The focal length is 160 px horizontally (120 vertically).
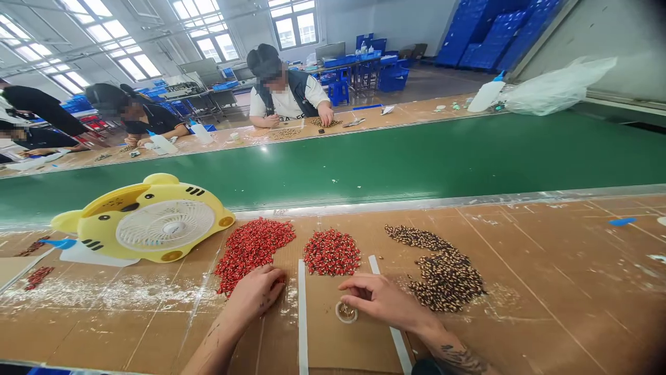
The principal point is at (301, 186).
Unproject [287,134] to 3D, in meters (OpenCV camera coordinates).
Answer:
(-0.088, -0.424, 1.003)

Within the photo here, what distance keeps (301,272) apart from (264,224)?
0.645ft

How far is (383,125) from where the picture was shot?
0.892 meters

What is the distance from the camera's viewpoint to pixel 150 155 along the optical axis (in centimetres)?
121.1

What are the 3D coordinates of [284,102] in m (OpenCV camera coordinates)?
(-0.119, -0.792, 1.160)

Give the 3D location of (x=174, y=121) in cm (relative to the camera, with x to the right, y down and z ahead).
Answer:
(-113.2, -76.3, 144.8)

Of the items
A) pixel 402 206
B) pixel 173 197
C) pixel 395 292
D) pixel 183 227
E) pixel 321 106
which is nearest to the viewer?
pixel 395 292

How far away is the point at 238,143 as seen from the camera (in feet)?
3.401

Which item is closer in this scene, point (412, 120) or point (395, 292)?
point (395, 292)

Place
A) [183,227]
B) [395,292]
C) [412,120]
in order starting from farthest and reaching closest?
[412,120], [183,227], [395,292]

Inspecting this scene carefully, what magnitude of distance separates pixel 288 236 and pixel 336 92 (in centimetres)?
351.3

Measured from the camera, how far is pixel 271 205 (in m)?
0.635

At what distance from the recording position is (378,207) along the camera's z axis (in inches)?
19.28

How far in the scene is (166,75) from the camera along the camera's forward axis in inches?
159.10

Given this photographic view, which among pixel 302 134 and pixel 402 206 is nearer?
pixel 402 206

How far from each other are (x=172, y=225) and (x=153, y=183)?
0.461 feet

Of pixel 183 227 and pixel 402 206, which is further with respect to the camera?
pixel 402 206

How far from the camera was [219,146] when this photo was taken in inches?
42.61

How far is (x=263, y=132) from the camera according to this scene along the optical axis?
3.600ft

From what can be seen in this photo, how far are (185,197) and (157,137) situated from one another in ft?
3.188

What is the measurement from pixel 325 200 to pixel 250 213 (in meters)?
0.270

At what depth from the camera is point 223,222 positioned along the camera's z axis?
0.496 m

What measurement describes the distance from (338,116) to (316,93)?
0.232 m
